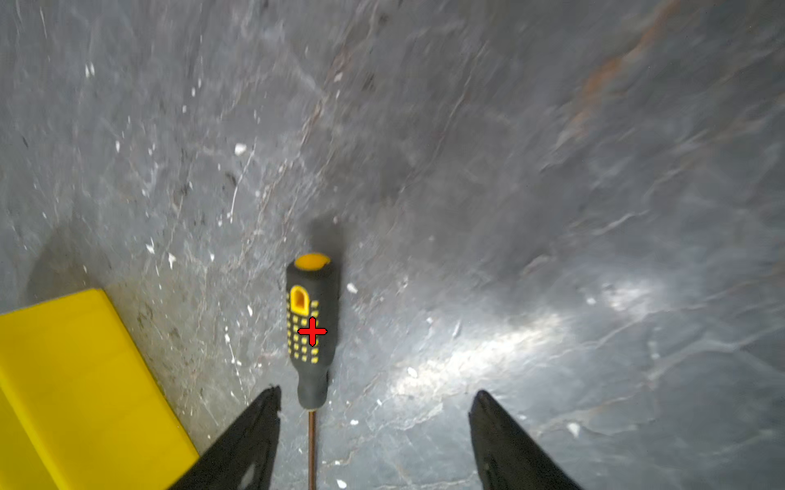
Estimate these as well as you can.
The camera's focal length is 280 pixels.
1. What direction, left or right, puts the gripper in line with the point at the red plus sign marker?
left
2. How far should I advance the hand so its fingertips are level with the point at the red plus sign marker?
4.9 cm
